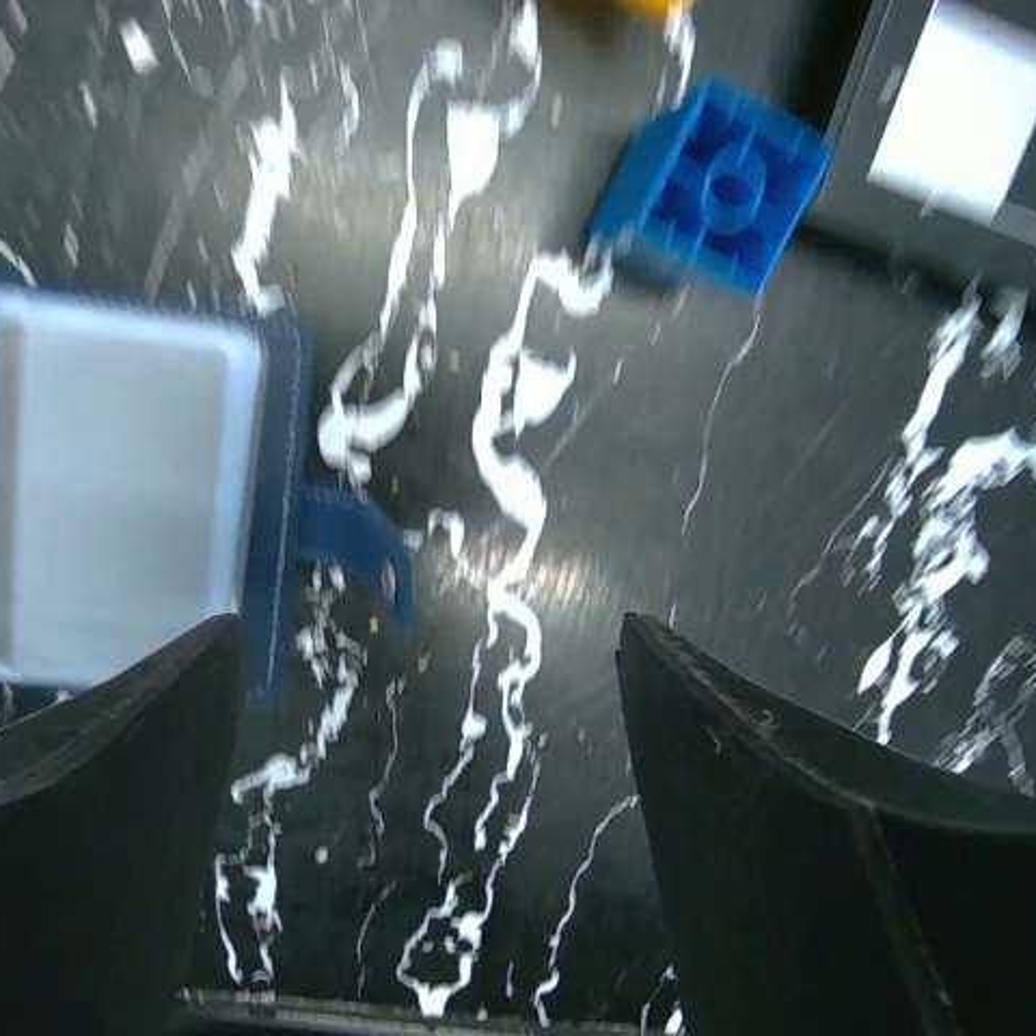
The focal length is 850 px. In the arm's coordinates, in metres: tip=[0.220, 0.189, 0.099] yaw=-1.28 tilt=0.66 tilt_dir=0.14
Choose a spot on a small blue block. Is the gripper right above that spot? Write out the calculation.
Small blue block: pixel (709, 193)
Where the gripper would land: (400, 538)
Offset right in the image ≈ 0.063 m
Offset up in the image ≈ 0.082 m
Image right, in the arm's axes = (cos(yaw), sin(yaw)) = (cos(-1.28), sin(-1.28)) = (0.287, -0.958)
Image up, in the arm's axes = (-sin(yaw), cos(yaw)) = (0.958, 0.287)
Move = offset right × image right + offset up × image up = 0.063 × (0.287, -0.958) + 0.082 × (0.958, 0.287) = (0.097, -0.037) m
Goal = tip + move = (0.220, 0.189) + (0.097, -0.037) = (0.317, 0.152) m
Distance to move = √(0.097² + (-0.037)²) = 0.104 m
Lined up (within 0.02 m)? 0.104 ≥ 0.02, so no
